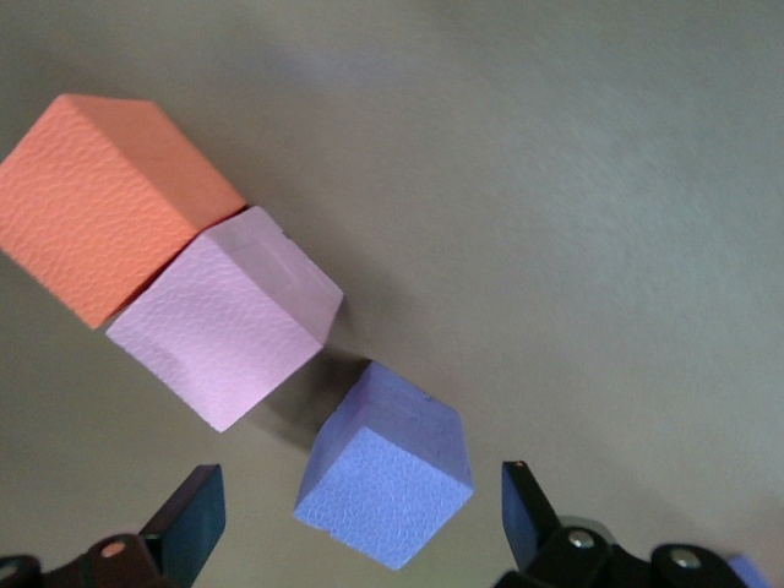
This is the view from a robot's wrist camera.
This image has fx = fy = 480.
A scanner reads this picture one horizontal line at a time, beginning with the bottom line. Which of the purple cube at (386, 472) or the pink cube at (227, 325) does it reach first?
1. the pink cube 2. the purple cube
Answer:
2
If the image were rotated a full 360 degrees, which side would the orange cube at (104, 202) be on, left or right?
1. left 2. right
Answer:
1
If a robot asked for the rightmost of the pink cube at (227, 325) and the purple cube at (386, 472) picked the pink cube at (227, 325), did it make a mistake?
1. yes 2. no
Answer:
1
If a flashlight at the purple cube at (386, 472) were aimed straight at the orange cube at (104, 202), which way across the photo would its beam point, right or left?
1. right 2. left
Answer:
2
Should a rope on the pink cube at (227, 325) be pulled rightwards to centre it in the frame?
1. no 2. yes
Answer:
2
